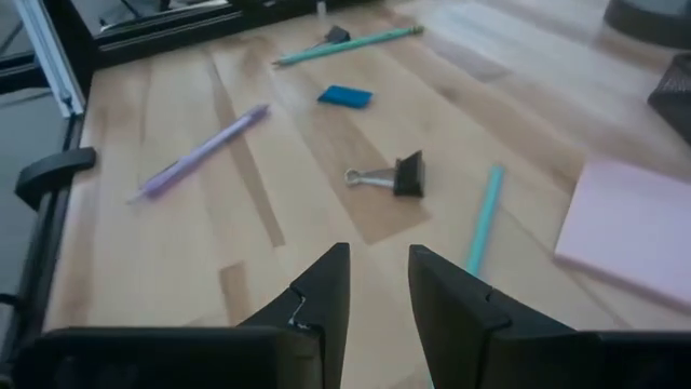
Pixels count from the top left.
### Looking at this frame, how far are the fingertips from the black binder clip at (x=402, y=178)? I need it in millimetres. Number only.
137

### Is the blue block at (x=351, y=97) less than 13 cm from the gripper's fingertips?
No.

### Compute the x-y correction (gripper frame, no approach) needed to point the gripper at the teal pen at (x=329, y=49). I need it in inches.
1.2 to the left, then 2.9 up

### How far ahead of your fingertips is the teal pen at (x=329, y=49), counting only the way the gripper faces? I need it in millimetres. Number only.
341

